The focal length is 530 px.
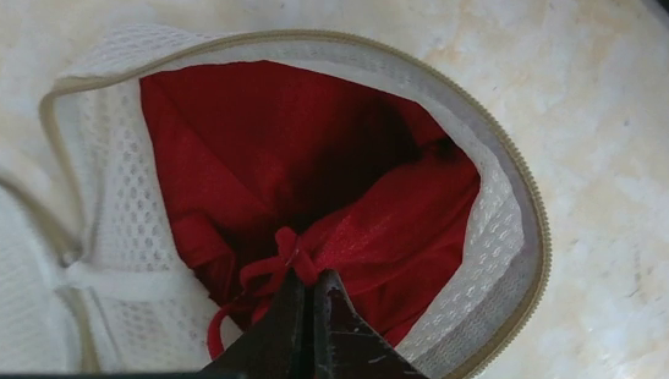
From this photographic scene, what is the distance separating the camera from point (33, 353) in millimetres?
214

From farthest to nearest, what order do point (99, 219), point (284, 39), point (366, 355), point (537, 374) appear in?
point (537, 374) → point (99, 219) → point (284, 39) → point (366, 355)

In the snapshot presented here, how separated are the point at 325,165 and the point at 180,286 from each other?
6.9 centimetres

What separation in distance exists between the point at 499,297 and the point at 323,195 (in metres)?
0.062

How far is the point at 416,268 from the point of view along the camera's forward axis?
0.501 ft

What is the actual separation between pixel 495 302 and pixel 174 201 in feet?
0.362

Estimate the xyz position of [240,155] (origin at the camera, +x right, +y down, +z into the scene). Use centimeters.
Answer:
(-3.2, -1.1, 17.6)

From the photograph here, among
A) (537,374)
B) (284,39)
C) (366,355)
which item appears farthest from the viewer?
(537,374)

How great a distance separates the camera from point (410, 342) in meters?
0.150

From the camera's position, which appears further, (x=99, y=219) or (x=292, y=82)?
(x=99, y=219)

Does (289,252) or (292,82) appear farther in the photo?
(292,82)

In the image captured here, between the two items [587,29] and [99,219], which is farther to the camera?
[587,29]

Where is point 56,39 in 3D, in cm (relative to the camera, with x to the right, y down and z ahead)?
(-11.9, -6.4, 22.4)

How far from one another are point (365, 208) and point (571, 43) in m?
0.191

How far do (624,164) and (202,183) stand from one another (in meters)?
0.222

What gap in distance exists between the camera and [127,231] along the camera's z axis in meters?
0.194

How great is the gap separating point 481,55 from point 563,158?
0.221 feet

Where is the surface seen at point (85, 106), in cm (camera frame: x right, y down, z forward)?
(-10.5, -3.4, 21.8)

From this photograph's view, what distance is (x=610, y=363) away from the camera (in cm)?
27.5

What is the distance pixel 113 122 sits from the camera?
206mm

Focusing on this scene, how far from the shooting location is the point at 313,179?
0.173 m

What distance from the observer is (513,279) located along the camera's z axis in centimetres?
14.4

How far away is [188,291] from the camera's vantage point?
0.610 feet
